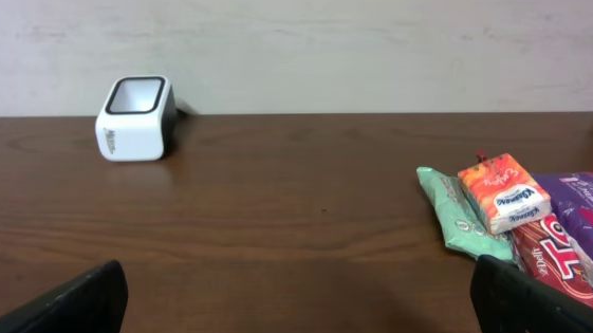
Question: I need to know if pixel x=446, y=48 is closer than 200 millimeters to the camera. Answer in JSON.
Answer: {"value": false}

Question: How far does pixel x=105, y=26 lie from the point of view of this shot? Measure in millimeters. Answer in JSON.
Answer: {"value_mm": 530}

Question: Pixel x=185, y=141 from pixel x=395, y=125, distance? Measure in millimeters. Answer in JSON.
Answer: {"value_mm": 346}

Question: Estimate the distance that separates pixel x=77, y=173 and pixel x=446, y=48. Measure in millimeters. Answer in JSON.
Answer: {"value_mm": 594}

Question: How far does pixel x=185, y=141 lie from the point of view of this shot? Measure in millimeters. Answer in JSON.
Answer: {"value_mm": 534}

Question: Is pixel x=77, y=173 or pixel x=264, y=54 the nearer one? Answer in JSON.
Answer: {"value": "pixel x=77, y=173"}

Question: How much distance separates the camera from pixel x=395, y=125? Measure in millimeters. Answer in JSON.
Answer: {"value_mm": 581}

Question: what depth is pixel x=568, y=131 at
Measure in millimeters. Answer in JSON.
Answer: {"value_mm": 560}

